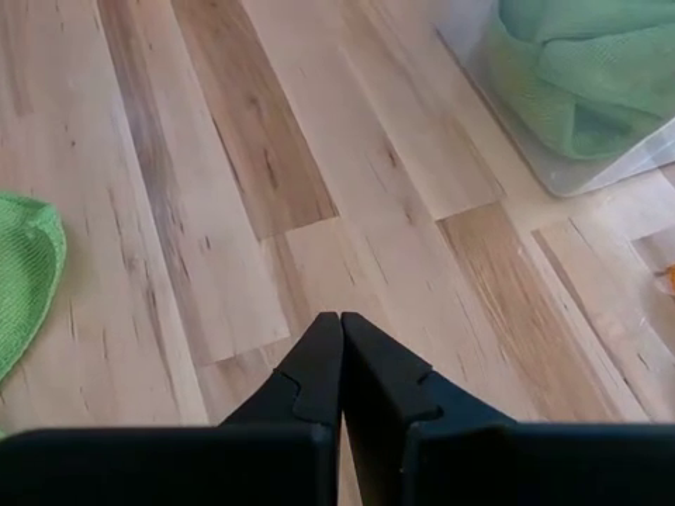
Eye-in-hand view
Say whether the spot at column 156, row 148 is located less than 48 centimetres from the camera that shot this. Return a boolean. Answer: True
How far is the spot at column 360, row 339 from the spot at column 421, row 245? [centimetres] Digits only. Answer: 14.7
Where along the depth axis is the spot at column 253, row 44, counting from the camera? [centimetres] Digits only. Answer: 27.6
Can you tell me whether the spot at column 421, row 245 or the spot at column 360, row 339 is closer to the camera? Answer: spot at column 360, row 339
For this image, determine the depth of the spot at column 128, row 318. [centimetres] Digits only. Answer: 19.8
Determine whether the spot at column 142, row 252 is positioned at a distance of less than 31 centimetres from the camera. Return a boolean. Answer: True
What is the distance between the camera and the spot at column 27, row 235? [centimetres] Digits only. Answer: 19.4
